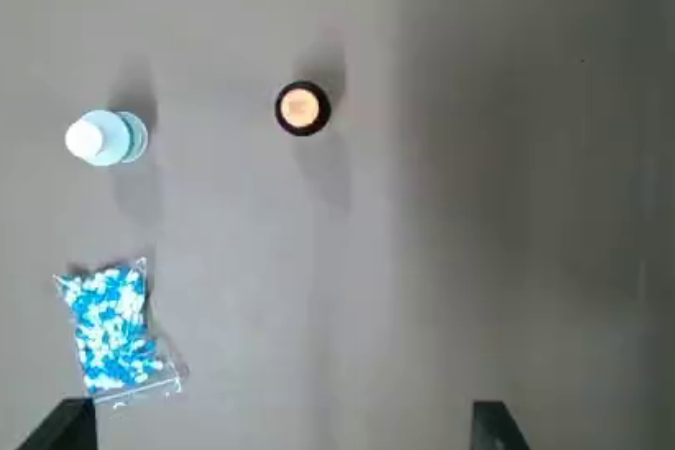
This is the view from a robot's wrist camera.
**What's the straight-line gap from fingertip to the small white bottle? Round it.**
about 40 cm

